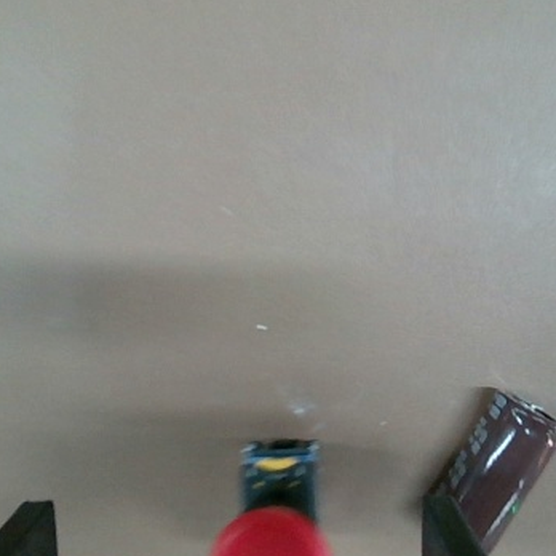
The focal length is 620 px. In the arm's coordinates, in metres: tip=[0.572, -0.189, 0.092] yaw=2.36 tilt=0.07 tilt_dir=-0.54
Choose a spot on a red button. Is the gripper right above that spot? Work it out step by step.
Red button: at (270, 555)
Where the gripper would land: (272, 399)
Gap right in the image ≈ 0.005 m
Gap up in the image ≈ -0.028 m
Image right, in the arm's axes = (cos(yaw), sin(yaw)) = (cos(2.36), sin(2.36)) = (-0.710, 0.704)
Image up, in the arm's axes = (-sin(yaw), cos(yaw)) = (-0.704, -0.710)
Move = gap right × image right + gap up × image up = 0.005 × (-0.710, 0.704) + (-0.028) × (-0.704, -0.710) = (0.016, 0.023) m
Goal = tip + move = (0.572, -0.189) + (0.016, 0.023) = (0.588, -0.166) m
Distance to move = √(0.016² + 0.023²) = 0.028 m
Lined up (within 0.02 m)? 0.028 ≥ 0.02, so no
